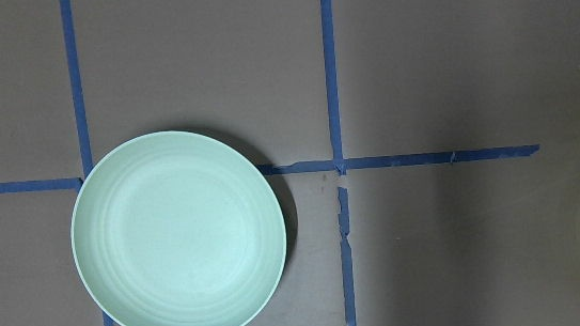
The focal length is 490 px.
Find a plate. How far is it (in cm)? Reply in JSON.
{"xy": [178, 236], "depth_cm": 47.6}
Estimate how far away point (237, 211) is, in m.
0.470
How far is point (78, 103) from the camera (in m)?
0.468
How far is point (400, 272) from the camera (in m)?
0.476
